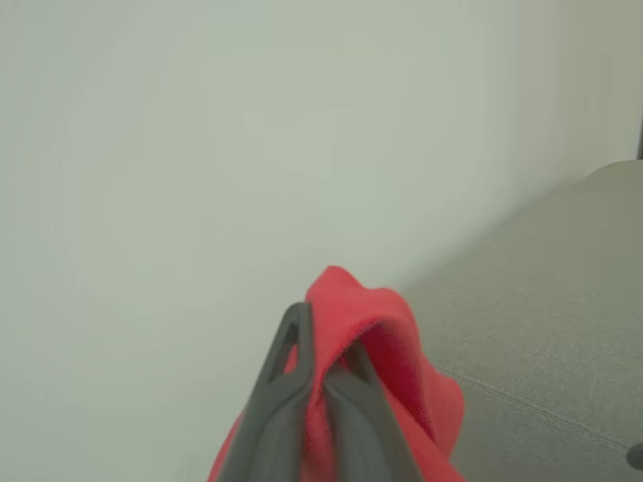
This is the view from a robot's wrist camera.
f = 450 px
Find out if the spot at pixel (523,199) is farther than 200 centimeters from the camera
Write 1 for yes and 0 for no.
0
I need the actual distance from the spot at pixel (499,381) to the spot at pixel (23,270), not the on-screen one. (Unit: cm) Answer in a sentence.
distance from the spot at pixel (499,381) to the spot at pixel (23,270) is roughly 46.6 centimeters
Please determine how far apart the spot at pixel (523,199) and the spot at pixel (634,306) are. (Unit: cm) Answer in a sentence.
A string stretched from the spot at pixel (523,199) to the spot at pixel (634,306) would measure 61.7 centimeters.
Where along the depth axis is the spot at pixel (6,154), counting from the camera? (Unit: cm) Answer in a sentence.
In camera coordinates, the spot at pixel (6,154) has a depth of 37.6 centimeters.
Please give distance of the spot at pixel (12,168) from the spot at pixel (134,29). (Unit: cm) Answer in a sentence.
The spot at pixel (134,29) lies at a distance from the spot at pixel (12,168) of about 16.8 centimeters.
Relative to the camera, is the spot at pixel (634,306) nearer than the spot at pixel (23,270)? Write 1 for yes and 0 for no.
0
